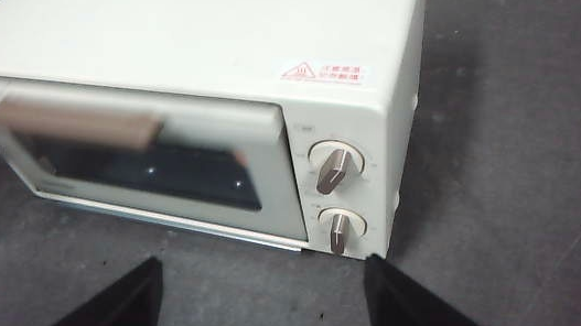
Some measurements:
Relative to the jaws, the side-to-side position of the oven @ 211,22 is 4 cm left.
The z-distance from the camera to the oven @ 211,22 is 36 cm.
